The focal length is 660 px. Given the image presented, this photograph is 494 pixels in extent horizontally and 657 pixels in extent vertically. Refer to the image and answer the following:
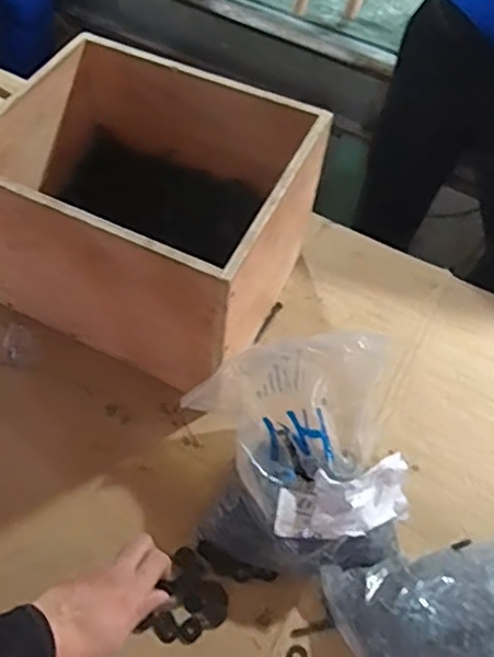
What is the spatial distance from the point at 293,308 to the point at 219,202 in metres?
0.16

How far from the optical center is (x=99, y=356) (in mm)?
801

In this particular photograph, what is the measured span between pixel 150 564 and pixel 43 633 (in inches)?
4.21

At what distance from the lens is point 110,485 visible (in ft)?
2.33

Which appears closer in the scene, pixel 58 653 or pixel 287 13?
pixel 58 653

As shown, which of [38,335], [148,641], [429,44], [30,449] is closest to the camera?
[148,641]

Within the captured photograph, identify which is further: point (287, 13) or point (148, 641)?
point (287, 13)

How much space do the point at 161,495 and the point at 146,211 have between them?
0.36 m

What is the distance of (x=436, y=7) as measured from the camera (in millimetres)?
851

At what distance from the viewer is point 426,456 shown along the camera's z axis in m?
0.76

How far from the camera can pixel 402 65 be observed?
953mm

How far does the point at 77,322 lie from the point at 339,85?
927mm

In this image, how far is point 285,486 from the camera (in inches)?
25.32

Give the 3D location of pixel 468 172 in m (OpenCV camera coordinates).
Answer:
(0.355, -0.253, 1.068)

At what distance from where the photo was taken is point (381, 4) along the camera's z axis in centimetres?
146.4

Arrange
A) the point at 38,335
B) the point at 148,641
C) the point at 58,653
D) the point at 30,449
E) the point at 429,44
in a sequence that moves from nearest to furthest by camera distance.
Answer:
the point at 58,653 → the point at 148,641 → the point at 30,449 → the point at 38,335 → the point at 429,44

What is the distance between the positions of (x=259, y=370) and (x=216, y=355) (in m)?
0.04

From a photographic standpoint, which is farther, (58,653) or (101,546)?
(101,546)

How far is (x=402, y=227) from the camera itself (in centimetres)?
125.6

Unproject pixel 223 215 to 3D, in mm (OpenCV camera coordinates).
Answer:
(-29, -141, 810)

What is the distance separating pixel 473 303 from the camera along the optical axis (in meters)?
0.86

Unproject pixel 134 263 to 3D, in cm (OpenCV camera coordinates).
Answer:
(-10.7, -6.2, 61.6)

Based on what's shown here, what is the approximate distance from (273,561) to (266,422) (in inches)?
4.92
